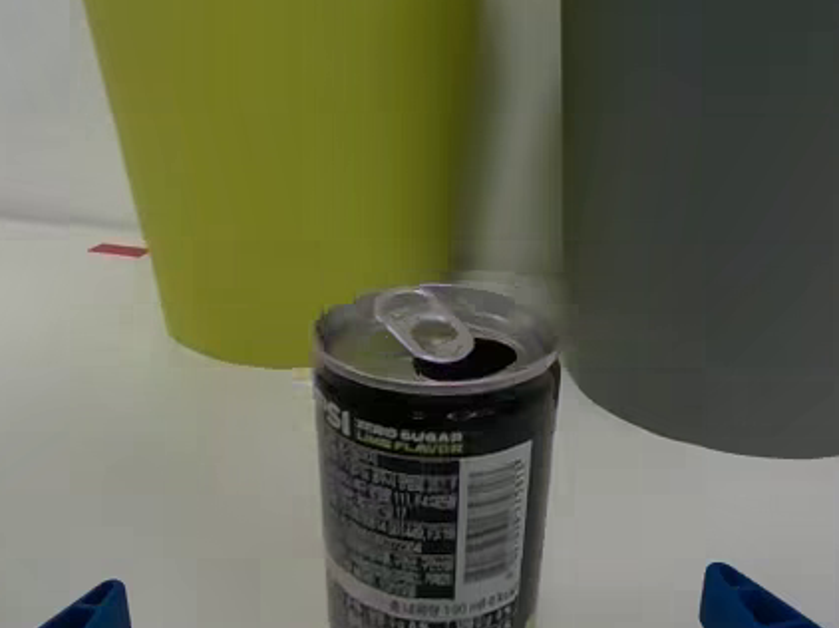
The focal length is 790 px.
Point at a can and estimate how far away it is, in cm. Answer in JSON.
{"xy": [434, 436], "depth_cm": 14.5}
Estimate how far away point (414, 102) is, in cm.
34.0
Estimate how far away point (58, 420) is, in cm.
33.4
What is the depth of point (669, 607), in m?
0.235
